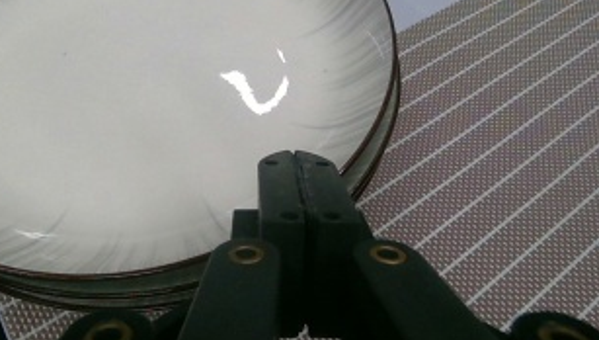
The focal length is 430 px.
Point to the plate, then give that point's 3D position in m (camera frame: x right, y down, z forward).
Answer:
(110, 100), at (-0.081, -0.030, 0.175)

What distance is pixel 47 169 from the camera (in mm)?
157

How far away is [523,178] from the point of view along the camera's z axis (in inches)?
7.21

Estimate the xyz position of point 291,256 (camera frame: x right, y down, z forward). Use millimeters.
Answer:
(-2, 16, 80)

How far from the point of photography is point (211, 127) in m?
0.17

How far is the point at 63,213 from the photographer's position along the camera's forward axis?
5.81 inches

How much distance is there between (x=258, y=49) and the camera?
0.19 metres

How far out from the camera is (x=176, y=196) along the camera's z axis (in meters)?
0.16

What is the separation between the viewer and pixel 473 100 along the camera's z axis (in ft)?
0.67

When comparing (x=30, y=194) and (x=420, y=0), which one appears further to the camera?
(x=420, y=0)

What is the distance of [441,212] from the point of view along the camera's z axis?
170 mm

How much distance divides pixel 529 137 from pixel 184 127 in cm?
14.9

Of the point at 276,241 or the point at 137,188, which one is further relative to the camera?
the point at 137,188

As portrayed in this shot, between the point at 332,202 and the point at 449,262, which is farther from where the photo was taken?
the point at 449,262

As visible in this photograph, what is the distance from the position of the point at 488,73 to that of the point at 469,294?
0.370ft

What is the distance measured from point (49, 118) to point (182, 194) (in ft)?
0.22

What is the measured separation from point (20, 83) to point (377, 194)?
0.518ft

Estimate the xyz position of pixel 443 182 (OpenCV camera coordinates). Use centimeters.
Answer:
(5.8, 0.5, 17.8)
